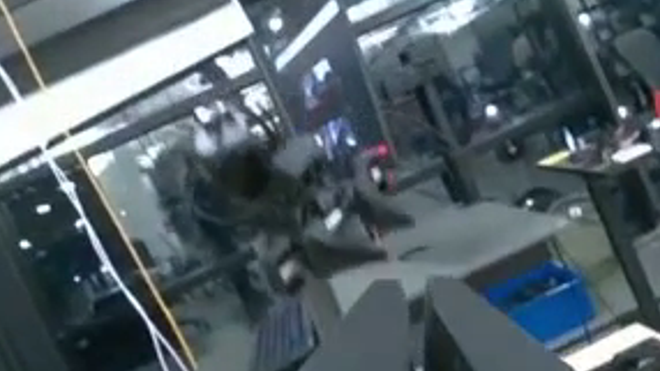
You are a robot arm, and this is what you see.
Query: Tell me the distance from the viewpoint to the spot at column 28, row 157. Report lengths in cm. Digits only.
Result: 340.2
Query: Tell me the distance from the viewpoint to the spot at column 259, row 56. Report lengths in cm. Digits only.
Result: 349.7
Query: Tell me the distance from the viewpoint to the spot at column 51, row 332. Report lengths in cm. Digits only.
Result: 347.9
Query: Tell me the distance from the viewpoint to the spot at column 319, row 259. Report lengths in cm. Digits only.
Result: 71.0
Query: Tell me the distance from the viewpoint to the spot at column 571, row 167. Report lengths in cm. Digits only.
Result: 275.9
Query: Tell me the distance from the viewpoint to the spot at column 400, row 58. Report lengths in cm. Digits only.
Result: 362.6
